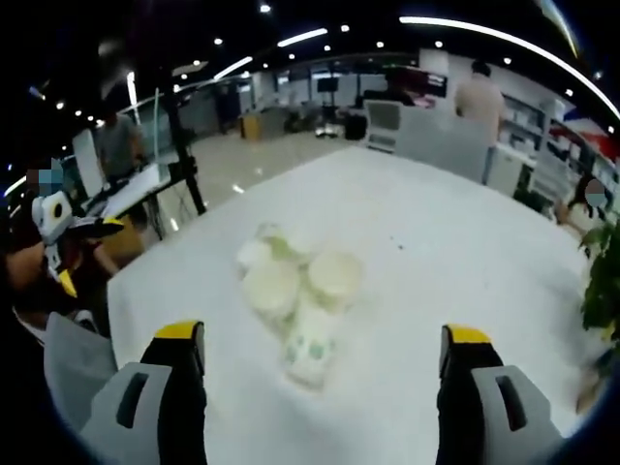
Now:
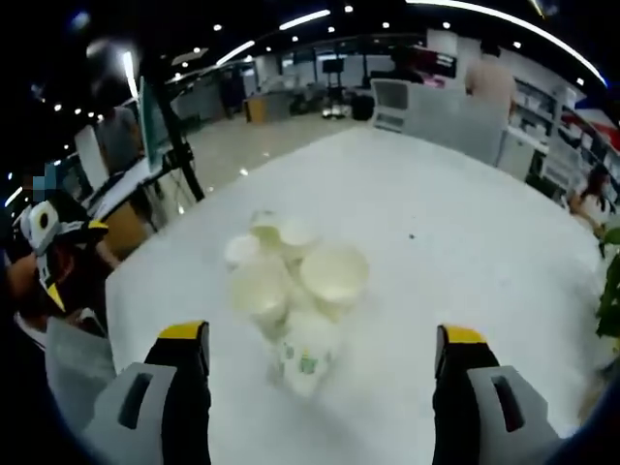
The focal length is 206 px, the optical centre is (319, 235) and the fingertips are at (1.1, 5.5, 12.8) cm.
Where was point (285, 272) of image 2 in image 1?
[294, 274]
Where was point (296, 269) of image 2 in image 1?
[304, 273]
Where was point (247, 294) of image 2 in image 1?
[263, 291]
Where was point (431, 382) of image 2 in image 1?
[435, 381]
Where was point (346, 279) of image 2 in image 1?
[347, 282]
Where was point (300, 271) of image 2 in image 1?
[308, 274]
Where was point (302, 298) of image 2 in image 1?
[308, 299]
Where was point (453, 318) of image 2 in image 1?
[448, 317]
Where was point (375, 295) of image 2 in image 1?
[370, 298]
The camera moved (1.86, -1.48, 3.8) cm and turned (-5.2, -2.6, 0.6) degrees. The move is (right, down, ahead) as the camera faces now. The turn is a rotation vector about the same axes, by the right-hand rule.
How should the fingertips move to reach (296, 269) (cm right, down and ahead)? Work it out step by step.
Same point in image 1: (304, 273)
Lens distortion: small
Without the rotation = (304, 273) rotated by (5.2, 2.6, -0.6) degrees = (314, 254)
Parallax in x = 314 - 296 = 18 px
Pixels from centre = 314 - 319 = -5 px
Depth = (focal length × move right - pixels from centre × move ahead) / parallax = (206 × 1.86 - (-5) × 3.8) / 18 = (383.16 - (-19)) / 18 = 402.16 / 18 = 22.3 cm
Right of the camera = (x - centre x) × depth / focal length = (296 - 319) × 22.3 / 206 = -2.5 cm
Down from the camera = (y - centre y) × depth / focal length = (269 - 235) × 22.3 / 206 = 3.7 cm
From the fingertips = (right, down, depth) - fingertips = (-2.5, 3.7, 22.3) - (1.1, 5.5, 12.8) = (-3.6, -1.8, 9.5) cm
Between the fingers? no
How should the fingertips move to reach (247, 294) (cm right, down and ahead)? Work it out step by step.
Same point in image 1: (263, 291)
Lens distortion: small
Without the rotation = (263, 291) rotated by (5.2, 2.6, -0.6) degrees = (274, 271)
Parallax in x = 274 - 247 = 27 px
Pixels from centre = 274 - 319 = -45 px
Depth = (focal length × move right - pixels from centre × move ahead) / parallax = (206 × 1.86 - (-45) × 3.8) / 27 = (383.16 - (-171)) / 27 = 554.16 / 27 = 20.5 cm
Right of the camera ≈ -7.7 cm
Down from the camera ≈ 6.3 cm
From the fingertips = (right, down, depth) - fingertips = (-7.7, 6.3, 20.5) - (1.1, 5.5, 12.8) = (-8.8, 0.8, 7.7) cm
Between the fingers? no
